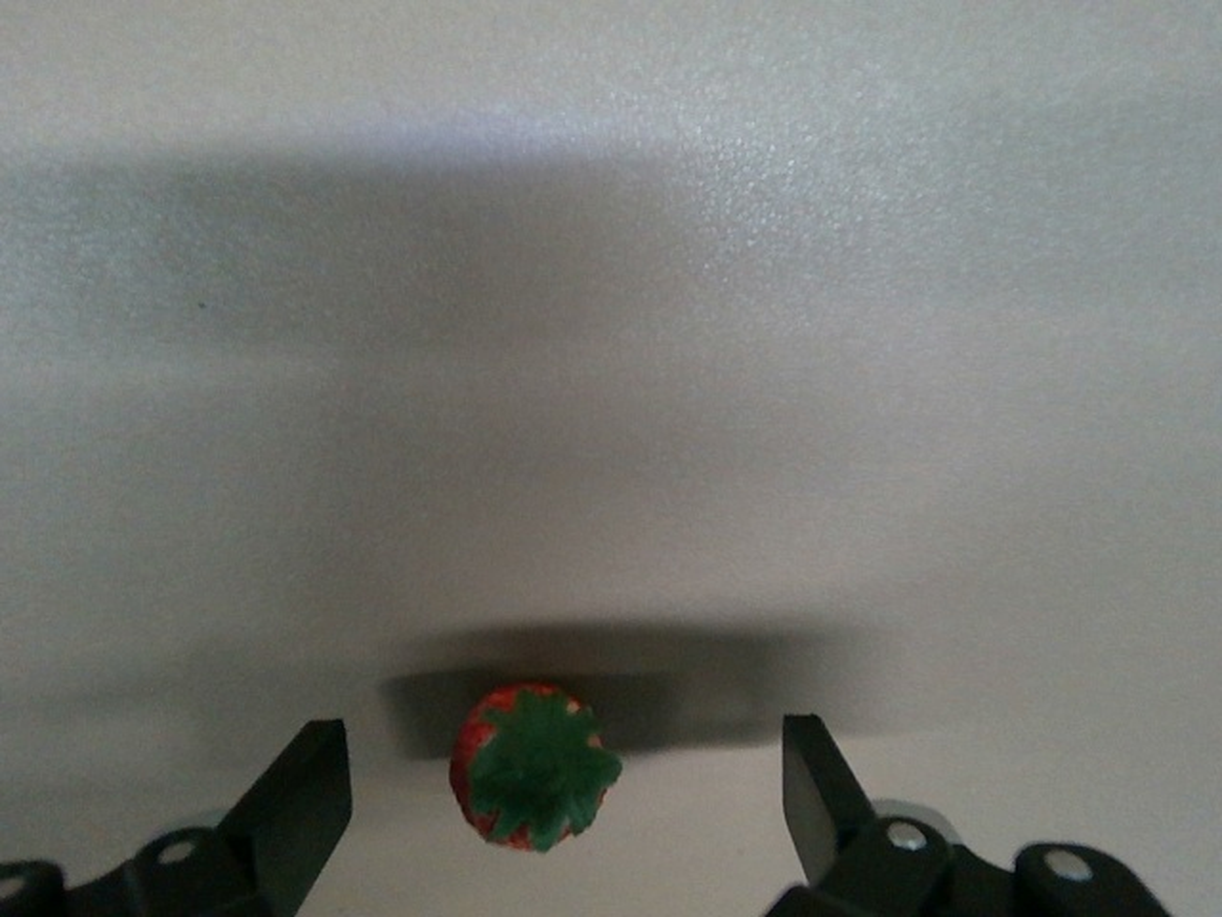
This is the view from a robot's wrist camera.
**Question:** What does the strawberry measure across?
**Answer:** Roughly 3.0 cm.

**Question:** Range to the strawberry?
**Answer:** About 14.0 cm.

